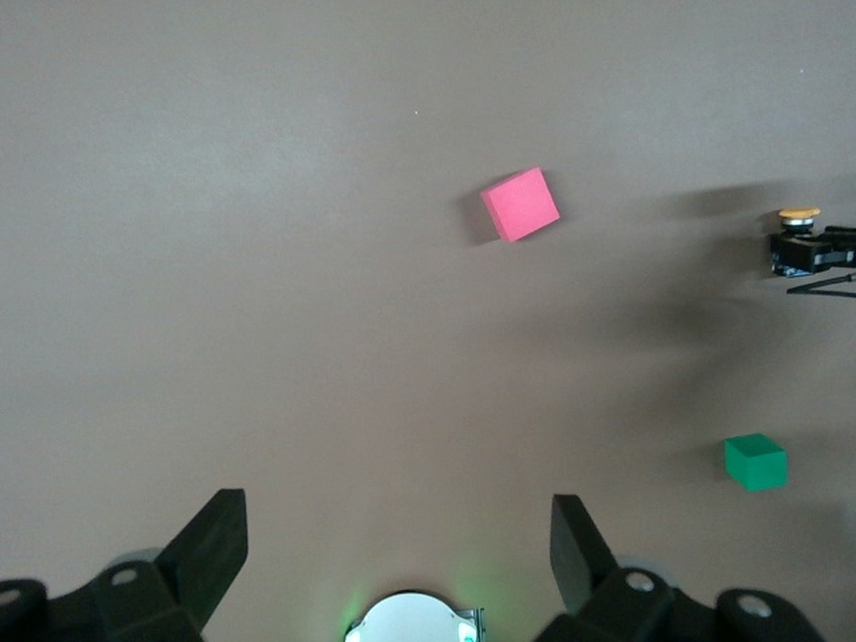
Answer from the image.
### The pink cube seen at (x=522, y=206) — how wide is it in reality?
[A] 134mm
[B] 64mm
[B] 64mm

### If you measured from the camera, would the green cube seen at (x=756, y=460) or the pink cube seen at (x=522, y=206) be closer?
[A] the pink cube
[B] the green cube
[A] the pink cube

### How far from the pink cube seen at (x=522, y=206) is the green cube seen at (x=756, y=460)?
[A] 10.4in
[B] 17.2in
[B] 17.2in

